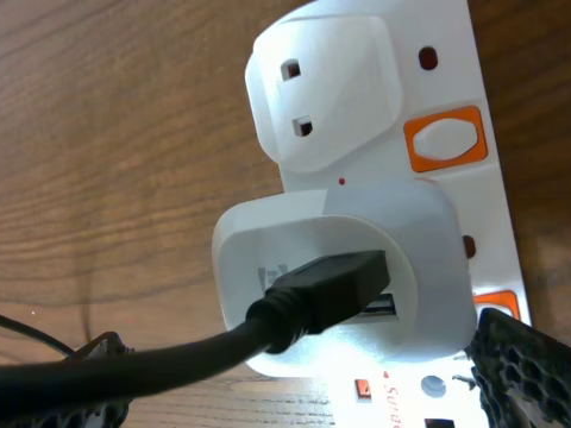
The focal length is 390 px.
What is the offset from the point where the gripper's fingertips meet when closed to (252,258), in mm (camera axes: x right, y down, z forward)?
(-9, -23, 6)

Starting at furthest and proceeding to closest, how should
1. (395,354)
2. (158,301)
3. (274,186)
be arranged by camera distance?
1. (158,301)
2. (274,186)
3. (395,354)

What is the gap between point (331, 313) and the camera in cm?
6.2

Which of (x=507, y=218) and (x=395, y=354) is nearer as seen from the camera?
(x=395, y=354)

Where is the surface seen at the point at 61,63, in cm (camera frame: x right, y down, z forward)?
(-11.9, -8.0, 20.3)

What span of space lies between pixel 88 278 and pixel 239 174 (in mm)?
116

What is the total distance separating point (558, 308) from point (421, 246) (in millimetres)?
74

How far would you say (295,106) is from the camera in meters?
0.121

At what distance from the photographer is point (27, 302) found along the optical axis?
0.793 ft

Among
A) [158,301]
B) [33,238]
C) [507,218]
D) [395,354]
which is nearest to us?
[395,354]

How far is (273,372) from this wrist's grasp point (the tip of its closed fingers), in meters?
0.016

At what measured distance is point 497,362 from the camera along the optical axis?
0.294 feet

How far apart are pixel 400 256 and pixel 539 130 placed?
0.074 metres

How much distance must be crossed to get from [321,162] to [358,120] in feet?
0.056

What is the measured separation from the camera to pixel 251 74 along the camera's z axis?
0.124 metres

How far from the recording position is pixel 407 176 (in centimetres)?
11.3

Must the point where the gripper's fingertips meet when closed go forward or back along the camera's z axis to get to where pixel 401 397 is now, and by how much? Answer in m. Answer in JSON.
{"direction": "forward", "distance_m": 0.028}

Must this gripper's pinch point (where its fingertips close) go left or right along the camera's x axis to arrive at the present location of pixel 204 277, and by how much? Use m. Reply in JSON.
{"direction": "left", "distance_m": 0.038}

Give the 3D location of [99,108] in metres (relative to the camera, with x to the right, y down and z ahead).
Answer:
(-0.095, -0.054, 0.196)

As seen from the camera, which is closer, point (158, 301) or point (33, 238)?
point (158, 301)

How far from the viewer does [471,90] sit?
0.108 meters

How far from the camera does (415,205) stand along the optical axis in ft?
0.291

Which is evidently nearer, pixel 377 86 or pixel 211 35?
pixel 377 86

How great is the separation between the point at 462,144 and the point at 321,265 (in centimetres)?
6.1

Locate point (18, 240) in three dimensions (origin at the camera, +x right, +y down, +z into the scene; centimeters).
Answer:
(-16.5, 1.7, 23.7)

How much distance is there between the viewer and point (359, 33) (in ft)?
0.362

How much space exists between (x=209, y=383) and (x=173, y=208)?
0.286 feet
